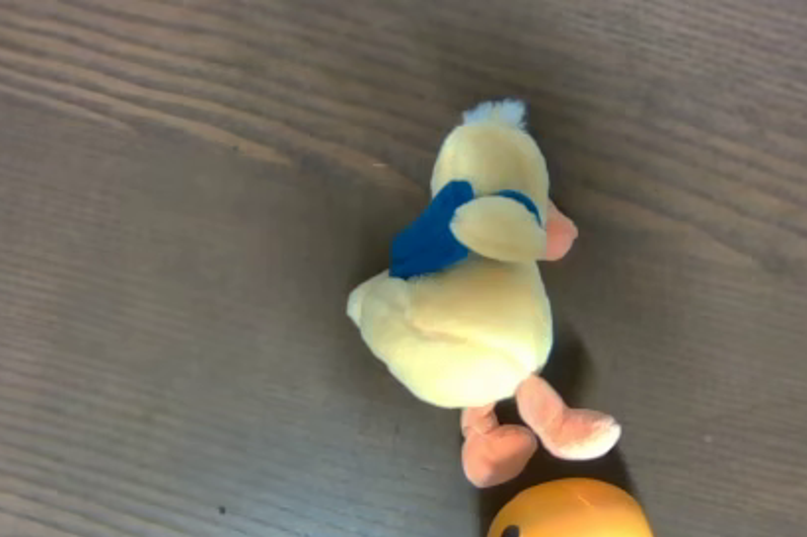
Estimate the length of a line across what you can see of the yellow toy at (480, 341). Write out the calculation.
Actual size ≈ 13.1 cm
Edges: (434, 166), (515, 475)
Size in pixels = √((515 − 434)² + (475 − 166)²) = 319 px
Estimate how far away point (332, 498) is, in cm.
27.4
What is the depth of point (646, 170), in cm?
30.1
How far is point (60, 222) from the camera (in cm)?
28.3
